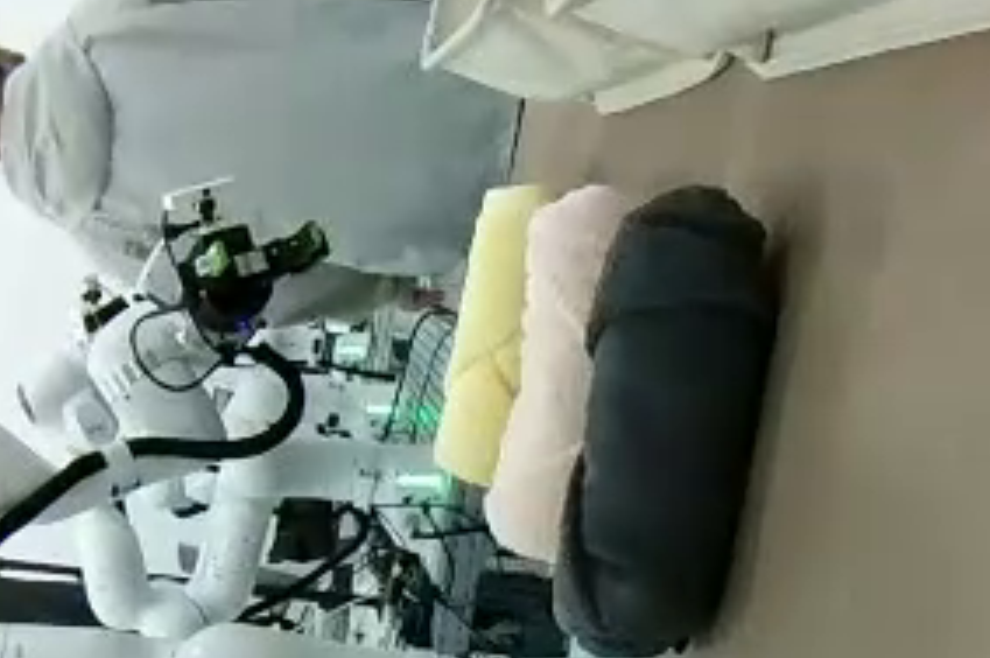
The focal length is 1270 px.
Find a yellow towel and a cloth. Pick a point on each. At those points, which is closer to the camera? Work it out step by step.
Yellow towel: at (484, 358), depth ≈ 89.5 cm
Cloth: at (568, 236), depth ≈ 69.7 cm
Compare the depths: 69.7 < 89.5
Answer: cloth
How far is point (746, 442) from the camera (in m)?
0.567
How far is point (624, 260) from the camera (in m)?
0.550
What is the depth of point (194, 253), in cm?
116.5
